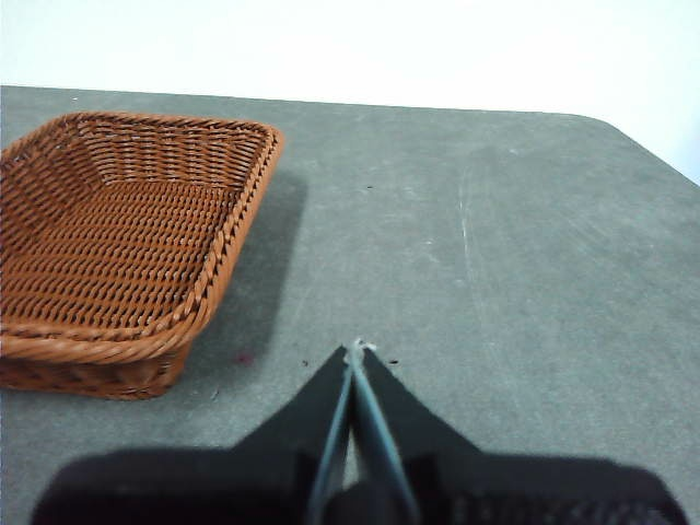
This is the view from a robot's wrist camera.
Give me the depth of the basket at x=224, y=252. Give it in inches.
~10.6 in
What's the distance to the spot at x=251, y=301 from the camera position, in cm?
~32.8 cm
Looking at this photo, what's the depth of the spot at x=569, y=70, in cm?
~69.0 cm
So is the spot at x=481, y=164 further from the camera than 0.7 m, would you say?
no
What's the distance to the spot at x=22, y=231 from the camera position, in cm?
~33.6 cm
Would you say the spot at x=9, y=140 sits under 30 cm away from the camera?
no
